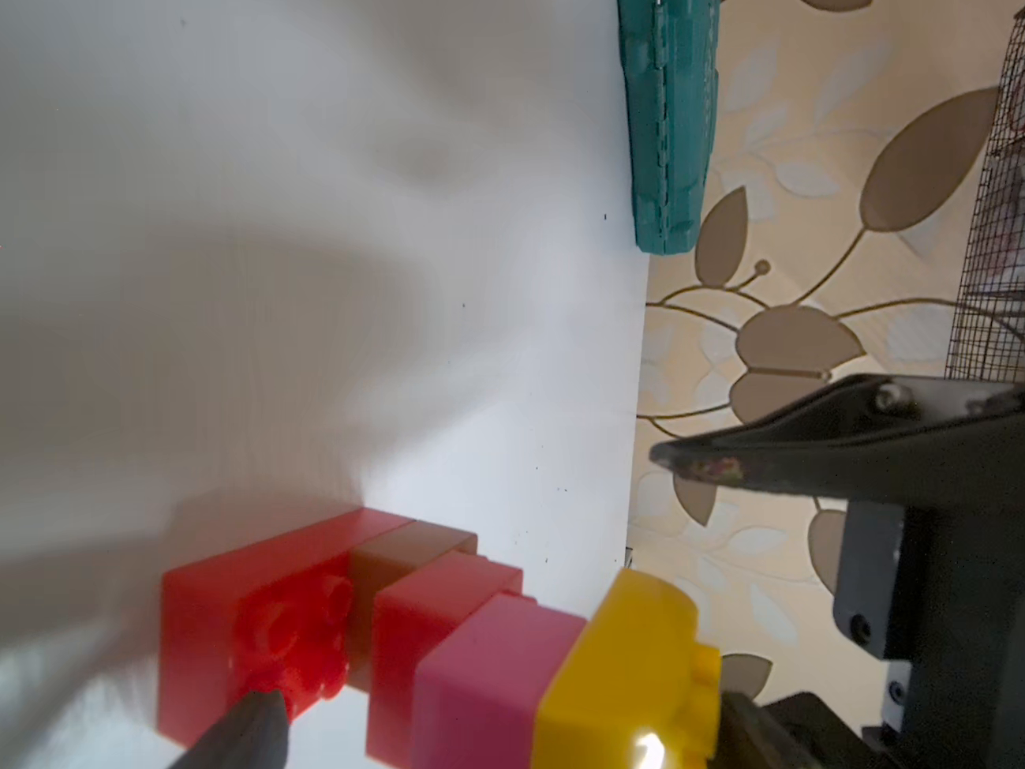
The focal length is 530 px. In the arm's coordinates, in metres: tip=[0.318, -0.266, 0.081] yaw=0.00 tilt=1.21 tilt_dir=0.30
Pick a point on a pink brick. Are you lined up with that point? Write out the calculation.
Pink brick: pixel (485, 675)
Spot straight below the gripper: (379, 683)
Error right in the image: about -0.011 m (as if seen from straight overhead; perspective puts the point's pixel right of the landing spot)
Error up in the image: about 0.016 m
Image right, in the arm's axes = (cos(yaw), sin(yaw)) = (cos(0.00), sin(0.00)) = (1.000, 0.000)
Image up, in the arm's axes = (-sin(yaw), cos(yaw)) = (0.000, 1.000)
Move = error right * image right + error up * image up = -0.011 * (1.000, 0.000) + 0.016 * (0.000, 1.000) = (-0.011, 0.016) m
New position = tip + move = (0.318, -0.266) + (-0.011, 0.016) = (0.307, -0.250) m
Distance to move = sqrt((-0.011)^2 + 0.016^2) = 0.019 m
Lined up (within 0.02 m)? 0.019 < 0.02, so yes
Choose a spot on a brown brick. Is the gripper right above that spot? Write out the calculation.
Brown brick: pixel (406, 547)
Spot straight below the gripper: (379, 683)
Error right in the image: about 0.026 m
Error up in the image: about 0.015 m
Image right, in the arm's axes = (cos(yaw), sin(yaw)) = (cos(0.00), sin(0.00)) = (1.000, 0.000)
Image up, in the arm's axes = (-sin(yaw), cos(yaw)) = (0.000, 1.000)
Move = error right * image right + error up * image up = 0.026 * (1.000, 0.000) + 0.015 * (0.000, 1.000) = (0.026, 0.015) m
New position = tip + move = (0.318, -0.266) + (0.026, 0.015) = (0.344, -0.251) m
Distance to move = sqrt(0.026^2 + 0.015^2) = 0.030 m
Lined up (within 0.02 m)? 0.030 >= 0.02, so no
